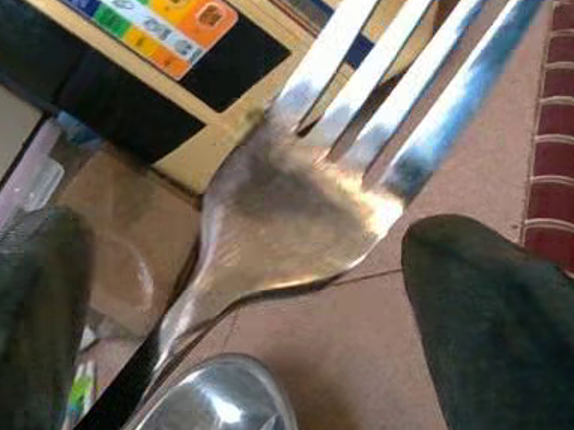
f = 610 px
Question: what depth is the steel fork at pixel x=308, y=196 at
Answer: around 10.7 cm

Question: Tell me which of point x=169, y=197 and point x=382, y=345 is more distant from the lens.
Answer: point x=169, y=197

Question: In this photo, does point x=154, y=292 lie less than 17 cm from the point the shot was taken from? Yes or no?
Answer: no

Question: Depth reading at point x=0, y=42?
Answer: around 36.7 cm

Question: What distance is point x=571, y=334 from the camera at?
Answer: around 6.9 cm

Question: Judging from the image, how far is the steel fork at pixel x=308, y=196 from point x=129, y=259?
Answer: around 32.2 cm

